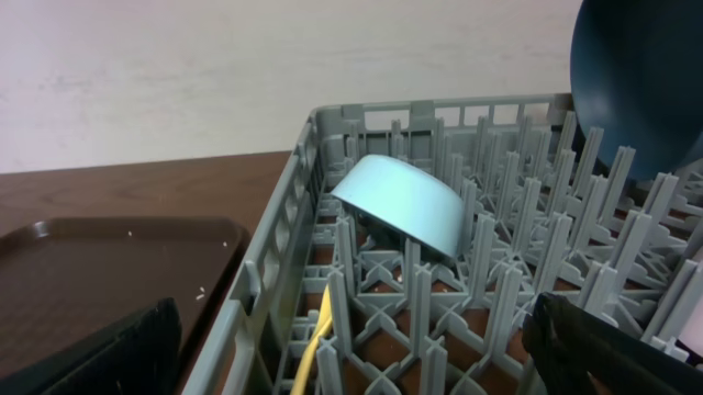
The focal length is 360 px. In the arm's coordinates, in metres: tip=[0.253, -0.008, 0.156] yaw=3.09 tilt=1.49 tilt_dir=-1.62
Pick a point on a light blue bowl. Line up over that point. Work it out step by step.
Light blue bowl: at (401, 203)
Going straight down, the gripper lands: below the image
Error right in the image ≈ 0.033 m
Error up in the image ≈ 0.157 m
Image right, in the arm's axes = (cos(yaw), sin(yaw)) = (cos(3.09), sin(3.09)) = (-0.999, 0.052)
Image up, in the arm's axes = (-sin(yaw), cos(yaw)) = (-0.052, -0.999)
Move = error right × image right + error up × image up = 0.033 × (-0.999, 0.052) + 0.157 × (-0.052, -0.999) = (-0.041, -0.155) m
Target = tip + move = (0.253, -0.008) + (-0.041, -0.155) = (0.212, -0.163) m
Distance to move = √((-0.041)² + (-0.155)²) = 0.160 m
Lined up already (within 0.02 m)? 0.160 ≥ 0.02, so no
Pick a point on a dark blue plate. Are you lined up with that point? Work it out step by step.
Dark blue plate: at (644, 76)
Going straight down, the gripper lands: below the image
Error right in the image ≈ 0.298 m
Error up in the image ≈ 0.306 m
Image right, in the arm's axes = (cos(yaw), sin(yaw)) = (cos(3.09), sin(3.09)) = (-0.999, 0.052)
Image up, in the arm's axes = (-sin(yaw), cos(yaw)) = (-0.052, -0.999)
Move = error right × image right + error up × image up = 0.298 × (-0.999, 0.052) + 0.306 × (-0.052, -0.999) = (-0.314, -0.290) m
Target = tip + move = (0.253, -0.008) + (-0.314, -0.290) = (-0.061, -0.298) m
Distance to move = √((-0.314)² + (-0.290)²) = 0.427 m
Lined up (within 0.02 m)? 0.427 ≥ 0.02, so no
